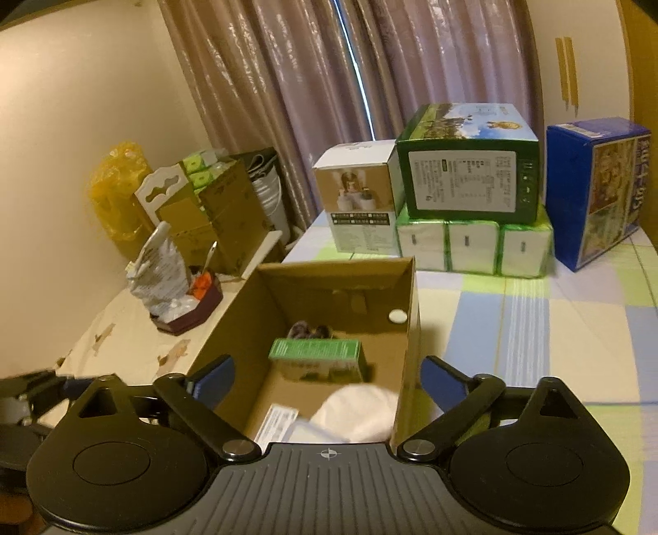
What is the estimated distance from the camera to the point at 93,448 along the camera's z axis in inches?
1.74

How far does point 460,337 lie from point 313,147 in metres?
1.423

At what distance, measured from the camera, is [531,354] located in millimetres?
334

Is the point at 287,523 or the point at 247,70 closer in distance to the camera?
the point at 287,523

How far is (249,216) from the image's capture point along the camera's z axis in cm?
136.8

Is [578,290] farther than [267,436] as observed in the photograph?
Yes

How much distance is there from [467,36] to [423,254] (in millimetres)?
1164

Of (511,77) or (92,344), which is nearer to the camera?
(511,77)

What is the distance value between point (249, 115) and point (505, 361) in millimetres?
1748

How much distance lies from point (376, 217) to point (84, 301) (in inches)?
60.71

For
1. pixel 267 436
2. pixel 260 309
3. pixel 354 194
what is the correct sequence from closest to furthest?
pixel 267 436
pixel 260 309
pixel 354 194

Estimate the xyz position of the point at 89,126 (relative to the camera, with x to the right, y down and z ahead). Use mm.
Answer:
(-1240, -827, 1077)

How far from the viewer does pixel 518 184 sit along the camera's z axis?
34.6 cm

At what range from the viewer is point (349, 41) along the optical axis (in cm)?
106.4

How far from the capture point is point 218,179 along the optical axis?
3.799 ft

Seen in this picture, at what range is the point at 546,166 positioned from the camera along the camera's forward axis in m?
0.374

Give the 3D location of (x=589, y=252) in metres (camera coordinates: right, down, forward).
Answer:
(0.443, -0.056, 0.379)

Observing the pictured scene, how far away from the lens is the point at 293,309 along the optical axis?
0.454 meters

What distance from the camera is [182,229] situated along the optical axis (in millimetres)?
1143

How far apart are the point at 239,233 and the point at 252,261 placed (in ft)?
0.459

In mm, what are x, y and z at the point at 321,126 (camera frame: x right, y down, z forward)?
(-31, -823, 1454)

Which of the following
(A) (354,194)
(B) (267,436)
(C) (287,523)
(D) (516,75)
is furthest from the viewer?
(D) (516,75)

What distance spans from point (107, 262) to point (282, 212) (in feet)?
3.393
